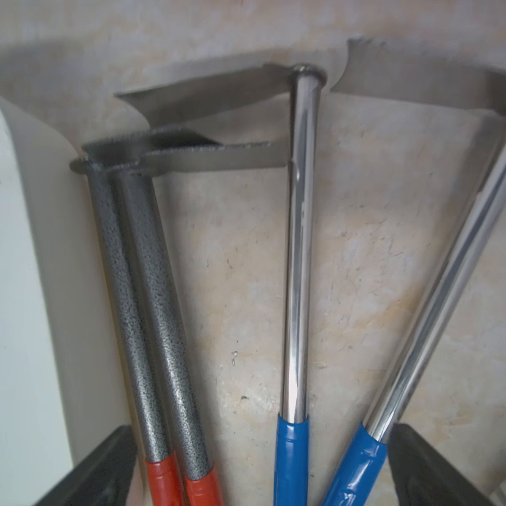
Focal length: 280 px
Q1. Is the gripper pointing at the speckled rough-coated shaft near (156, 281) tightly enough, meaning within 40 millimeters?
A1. no

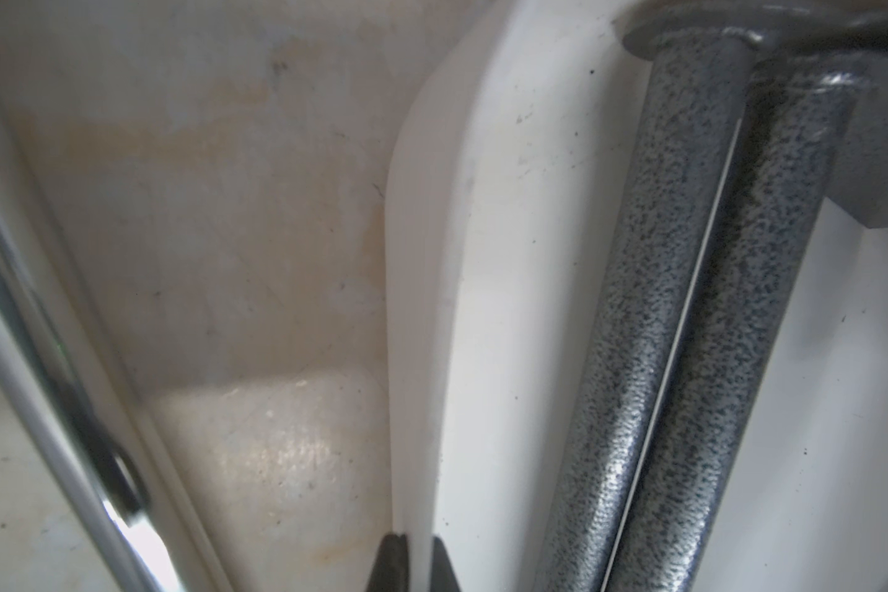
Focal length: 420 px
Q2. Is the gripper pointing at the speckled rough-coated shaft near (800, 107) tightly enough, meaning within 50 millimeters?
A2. no

